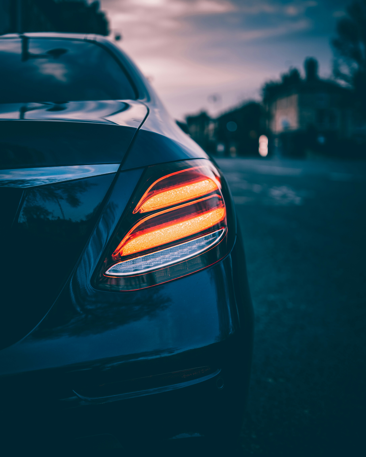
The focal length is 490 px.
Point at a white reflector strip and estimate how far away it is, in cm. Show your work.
Location: (165, 256)
Edges: (106, 274), (220, 237)
Size in pixels = √((220 − 106)² + (274 − 237)²) = 120 px
Real size ≈ 29.2 cm
Depth = focal length × real size / size in pixels = 490 × 29.2 / 120 = 119.2 cm
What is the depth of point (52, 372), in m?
1.10
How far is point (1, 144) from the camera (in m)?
1.14
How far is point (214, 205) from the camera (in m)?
1.29
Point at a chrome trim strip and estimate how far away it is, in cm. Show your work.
Location: (144, 391)
Edges: (79, 404), (217, 375)
Size in pixels = √((217 − 79)² + (404 − 375)²) = 141 px
Real size ≈ 32.4 cm
Depth = focal length × real size / size in pixels = 490 × 32.4 / 141 = 112.6 cm
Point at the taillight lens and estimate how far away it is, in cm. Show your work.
Location: (168, 227)
Edges: (112, 289), (218, 172)
Size in pixels = √((218 − 112)² + (289 − 172)²) = 158 px
Real size ≈ 39.0 cm
Depth = focal length × real size / size in pixels = 490 × 39.0 / 158 = 120.9 cm
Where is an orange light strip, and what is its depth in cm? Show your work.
Location: (174, 231)
Edges: (120, 251), (225, 213)
Size in pixels = √((225 − 120)² + (251 − 213)²) = 112 px
Real size ≈ 27.7 cm
Depth = focal length × real size / size in pixels = 490 × 27.7 / 112 = 121.2 cm
